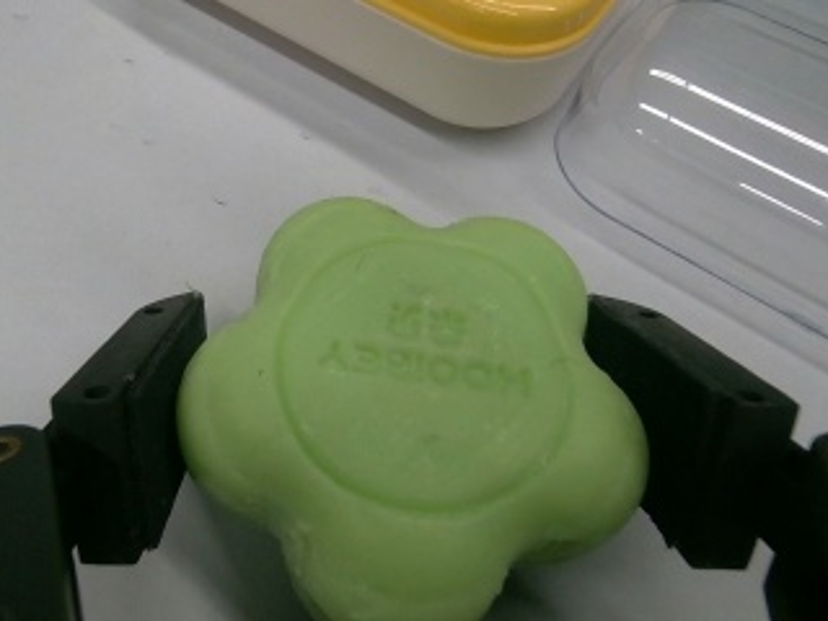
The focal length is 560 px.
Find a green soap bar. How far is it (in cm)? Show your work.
Pixel: (410, 425)
Opposite edges: (289, 221), (507, 567)
Apparent size = √((507 − 289)² + (567 − 221)²) = 409 px
Physical size ≈ 4.8 cm
Distance from the camera = focal length × physical size / apparent size = 560 × 4.8 / 409 = 6.6 cm
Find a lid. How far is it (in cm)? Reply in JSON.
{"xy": [516, 29], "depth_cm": 10.6}
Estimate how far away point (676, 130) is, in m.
0.140
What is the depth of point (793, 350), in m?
0.114
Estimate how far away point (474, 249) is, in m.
0.071
